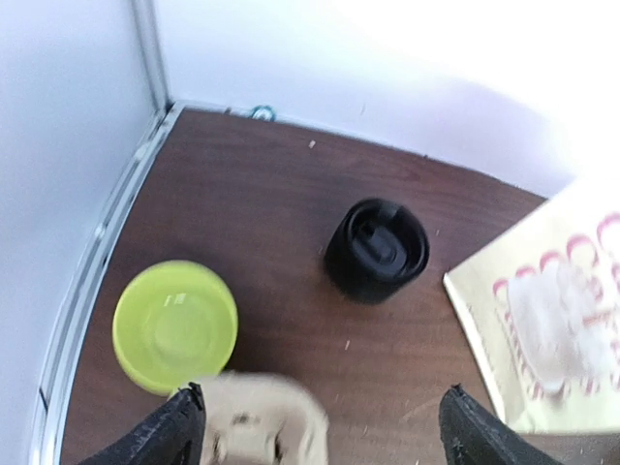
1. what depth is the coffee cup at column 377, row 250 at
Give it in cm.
31.1 cm.
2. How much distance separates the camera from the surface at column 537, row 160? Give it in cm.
44.1 cm.
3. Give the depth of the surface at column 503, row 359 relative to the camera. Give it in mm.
298 mm.
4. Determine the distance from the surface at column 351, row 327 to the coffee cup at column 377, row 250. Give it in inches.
3.4 in.
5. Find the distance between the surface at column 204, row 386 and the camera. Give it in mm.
186 mm.
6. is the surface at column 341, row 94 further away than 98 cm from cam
No.
